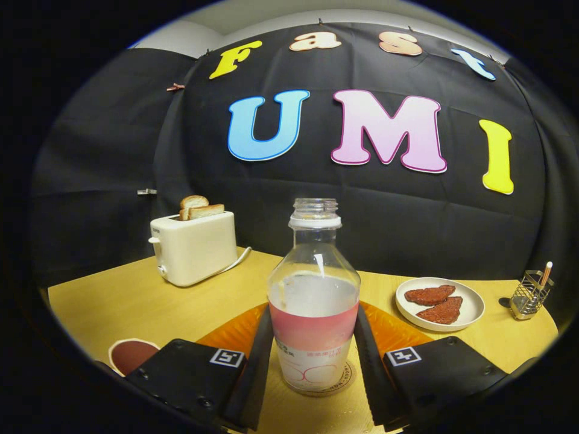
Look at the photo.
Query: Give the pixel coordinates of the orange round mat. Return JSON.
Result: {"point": [227, 331]}
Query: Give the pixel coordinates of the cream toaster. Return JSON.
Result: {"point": [193, 248]}
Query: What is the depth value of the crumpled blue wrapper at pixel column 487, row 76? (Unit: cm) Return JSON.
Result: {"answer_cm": null}
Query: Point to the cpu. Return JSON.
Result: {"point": null}
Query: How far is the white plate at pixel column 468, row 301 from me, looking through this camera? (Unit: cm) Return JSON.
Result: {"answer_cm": 23.8}
